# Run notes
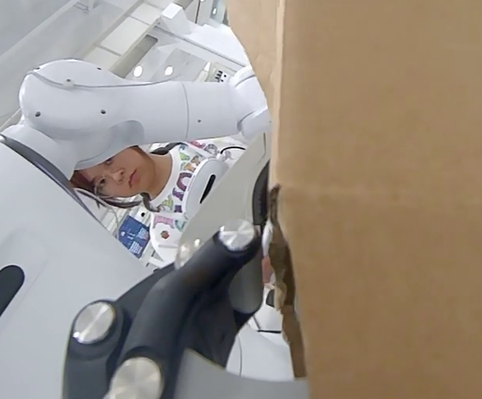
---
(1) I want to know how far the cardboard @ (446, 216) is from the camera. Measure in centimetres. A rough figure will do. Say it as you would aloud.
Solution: seven centimetres
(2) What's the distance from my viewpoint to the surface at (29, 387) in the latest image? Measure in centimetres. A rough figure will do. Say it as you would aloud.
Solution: thirty-six centimetres
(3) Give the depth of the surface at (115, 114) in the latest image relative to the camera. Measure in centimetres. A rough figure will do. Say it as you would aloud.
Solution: forty-nine centimetres
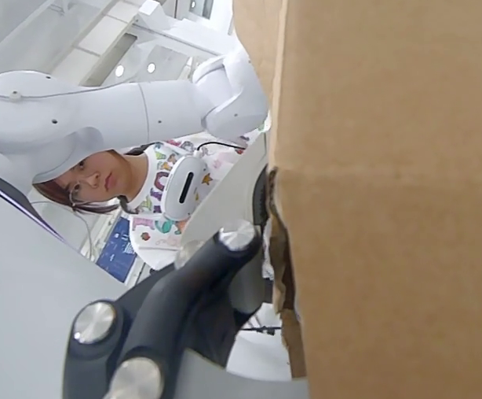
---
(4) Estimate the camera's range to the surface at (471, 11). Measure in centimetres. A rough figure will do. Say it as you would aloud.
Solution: nine centimetres
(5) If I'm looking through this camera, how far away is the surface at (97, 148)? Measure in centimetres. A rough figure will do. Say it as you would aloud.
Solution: fifty-three centimetres
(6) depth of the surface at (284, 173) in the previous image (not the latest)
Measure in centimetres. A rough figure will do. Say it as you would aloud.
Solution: seven centimetres
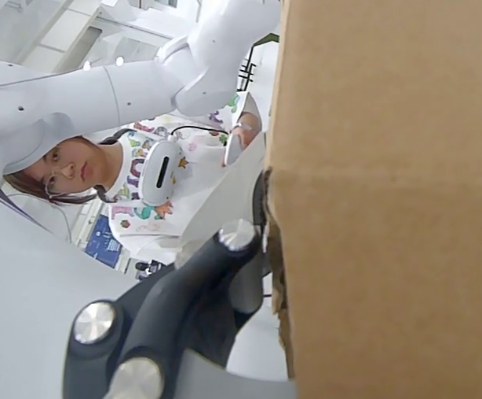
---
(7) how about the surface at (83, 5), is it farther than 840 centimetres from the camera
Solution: no
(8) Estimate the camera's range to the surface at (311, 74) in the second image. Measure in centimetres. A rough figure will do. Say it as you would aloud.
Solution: eight centimetres
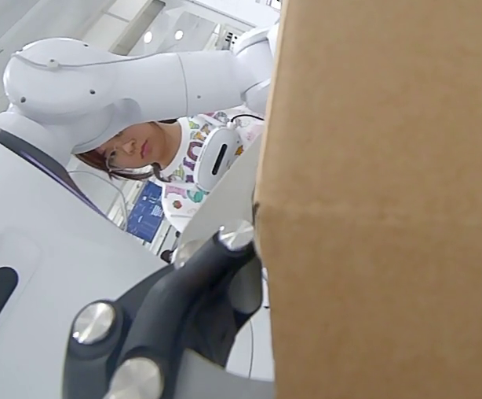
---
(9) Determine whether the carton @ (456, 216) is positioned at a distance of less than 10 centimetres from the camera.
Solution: yes
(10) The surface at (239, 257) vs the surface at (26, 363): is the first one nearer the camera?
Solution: yes
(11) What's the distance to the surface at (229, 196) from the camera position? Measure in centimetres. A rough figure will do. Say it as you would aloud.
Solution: ten centimetres
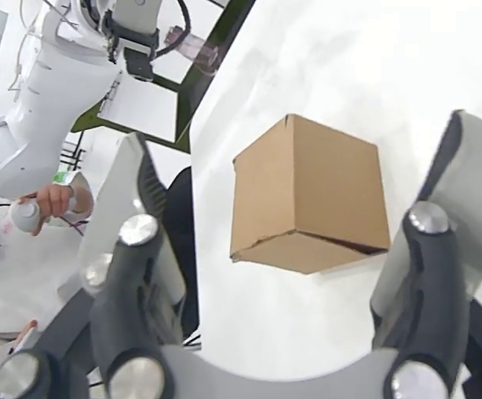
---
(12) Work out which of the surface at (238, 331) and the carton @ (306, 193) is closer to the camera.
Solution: the carton @ (306, 193)
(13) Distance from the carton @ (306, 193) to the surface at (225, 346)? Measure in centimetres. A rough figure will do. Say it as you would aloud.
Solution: twenty-seven centimetres
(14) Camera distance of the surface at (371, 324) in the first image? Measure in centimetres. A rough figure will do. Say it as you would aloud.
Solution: six centimetres
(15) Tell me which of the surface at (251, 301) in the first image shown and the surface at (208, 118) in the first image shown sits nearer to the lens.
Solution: the surface at (251, 301) in the first image shown
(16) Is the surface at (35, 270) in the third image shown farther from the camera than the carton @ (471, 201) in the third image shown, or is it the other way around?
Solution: the surface at (35, 270) in the third image shown
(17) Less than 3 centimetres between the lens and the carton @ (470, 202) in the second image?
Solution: no
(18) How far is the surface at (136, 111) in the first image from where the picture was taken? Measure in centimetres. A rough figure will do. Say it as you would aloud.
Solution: forty-nine centimetres
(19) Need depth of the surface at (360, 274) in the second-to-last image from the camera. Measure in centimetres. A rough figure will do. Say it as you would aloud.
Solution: six centimetres
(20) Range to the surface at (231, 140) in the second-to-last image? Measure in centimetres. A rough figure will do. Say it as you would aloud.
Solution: eighty-seven centimetres
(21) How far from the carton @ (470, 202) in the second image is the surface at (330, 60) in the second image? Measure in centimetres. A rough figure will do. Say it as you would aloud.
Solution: four centimetres
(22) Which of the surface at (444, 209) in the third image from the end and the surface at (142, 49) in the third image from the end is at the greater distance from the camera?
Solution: the surface at (142, 49) in the third image from the end
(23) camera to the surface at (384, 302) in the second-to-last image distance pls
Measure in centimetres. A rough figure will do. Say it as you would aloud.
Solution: six centimetres
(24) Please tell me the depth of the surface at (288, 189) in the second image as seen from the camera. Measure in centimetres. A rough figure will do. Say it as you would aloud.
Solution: seven centimetres
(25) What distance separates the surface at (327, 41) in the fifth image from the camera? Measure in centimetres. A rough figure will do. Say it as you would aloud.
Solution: thirty-six centimetres
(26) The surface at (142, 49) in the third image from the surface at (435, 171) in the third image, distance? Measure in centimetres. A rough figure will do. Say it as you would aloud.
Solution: five hundred sixty-nine centimetres
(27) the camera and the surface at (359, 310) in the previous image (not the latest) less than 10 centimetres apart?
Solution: yes
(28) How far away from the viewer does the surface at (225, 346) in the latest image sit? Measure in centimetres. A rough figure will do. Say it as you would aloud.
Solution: forty-four centimetres
